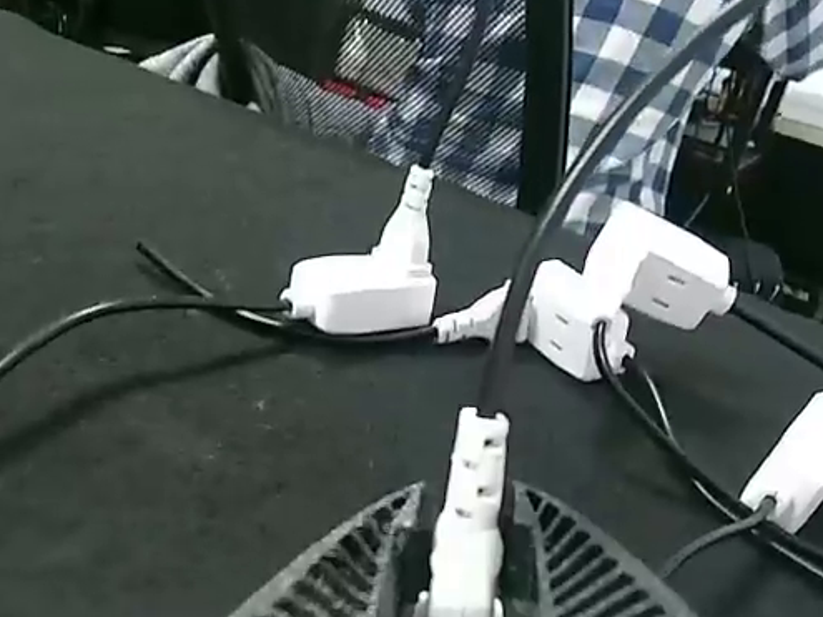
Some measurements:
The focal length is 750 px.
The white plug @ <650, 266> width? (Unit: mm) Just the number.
34
